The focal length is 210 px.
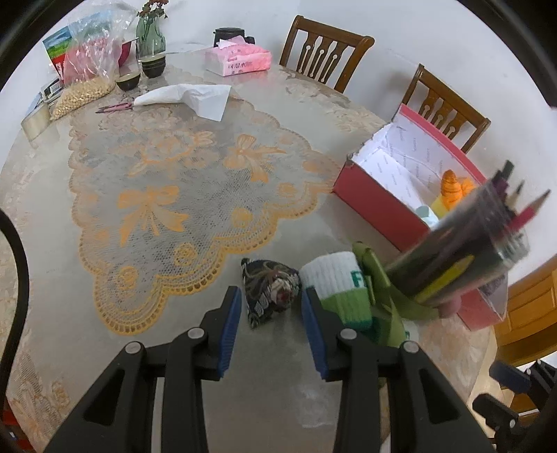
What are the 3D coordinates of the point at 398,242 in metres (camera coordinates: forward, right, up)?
(0.196, 0.136, -0.005)

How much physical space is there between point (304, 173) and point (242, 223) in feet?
0.321

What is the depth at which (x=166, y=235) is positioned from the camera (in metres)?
0.171

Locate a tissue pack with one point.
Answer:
(238,61)

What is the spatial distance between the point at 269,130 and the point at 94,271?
0.878 feet

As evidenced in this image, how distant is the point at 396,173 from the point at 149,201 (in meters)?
0.322

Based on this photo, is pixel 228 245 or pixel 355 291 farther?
pixel 228 245

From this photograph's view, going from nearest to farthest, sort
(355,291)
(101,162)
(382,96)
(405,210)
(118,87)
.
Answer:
(355,291) < (405,210) < (101,162) < (118,87) < (382,96)

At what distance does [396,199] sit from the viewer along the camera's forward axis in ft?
0.554

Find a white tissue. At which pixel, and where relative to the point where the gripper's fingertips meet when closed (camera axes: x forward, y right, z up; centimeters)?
(195,98), offset (11.7, -10.6, 23.7)

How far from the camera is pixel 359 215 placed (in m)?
0.215

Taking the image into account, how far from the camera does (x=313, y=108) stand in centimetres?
32.8

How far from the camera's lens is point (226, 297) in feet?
0.354

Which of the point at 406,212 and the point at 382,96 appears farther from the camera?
the point at 382,96

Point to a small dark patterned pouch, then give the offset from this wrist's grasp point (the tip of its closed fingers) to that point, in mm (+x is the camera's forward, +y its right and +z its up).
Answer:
(270, 291), offset (-6, 1, 3)

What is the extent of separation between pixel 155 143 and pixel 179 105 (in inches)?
4.40

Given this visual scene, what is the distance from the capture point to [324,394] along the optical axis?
0.126m

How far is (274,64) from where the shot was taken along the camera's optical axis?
460 mm

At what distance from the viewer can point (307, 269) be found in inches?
5.36

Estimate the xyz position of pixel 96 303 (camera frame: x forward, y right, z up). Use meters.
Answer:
(0.130, -0.145, -0.055)
